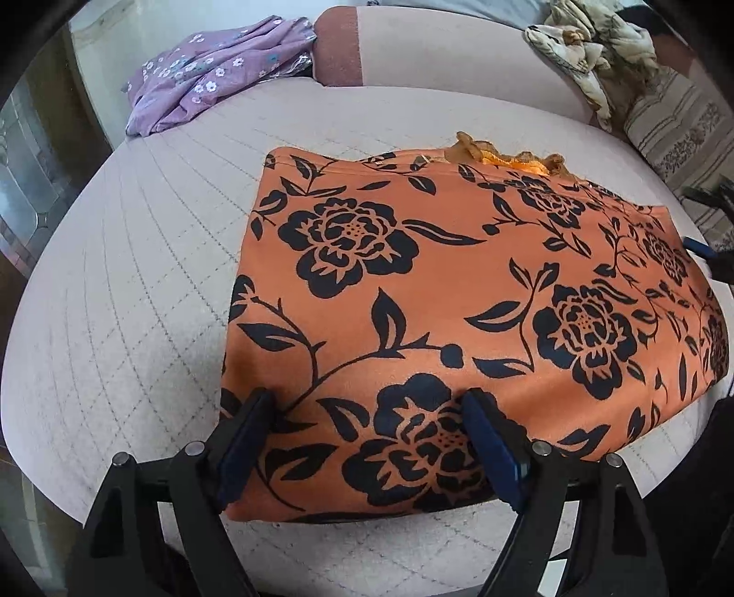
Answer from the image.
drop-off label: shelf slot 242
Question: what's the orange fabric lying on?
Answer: a pale quilted surface

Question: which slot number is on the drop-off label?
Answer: slot 242

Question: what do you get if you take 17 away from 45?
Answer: 28

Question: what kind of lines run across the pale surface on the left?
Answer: it has stitched lines crossing in a diamond pattern.

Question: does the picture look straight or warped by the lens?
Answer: it looks warped, with a wide-angle curve and dark corners.

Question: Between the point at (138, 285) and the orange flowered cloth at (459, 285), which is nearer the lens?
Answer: the orange flowered cloth

